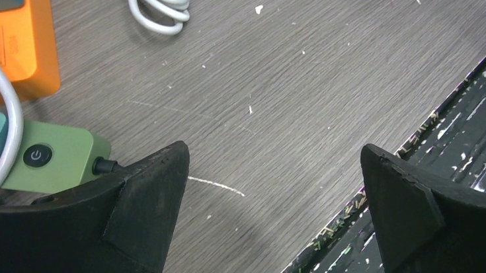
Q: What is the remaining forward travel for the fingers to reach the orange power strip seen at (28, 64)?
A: 7.5 cm
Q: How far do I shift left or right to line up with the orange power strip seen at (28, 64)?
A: left by 17.5 cm
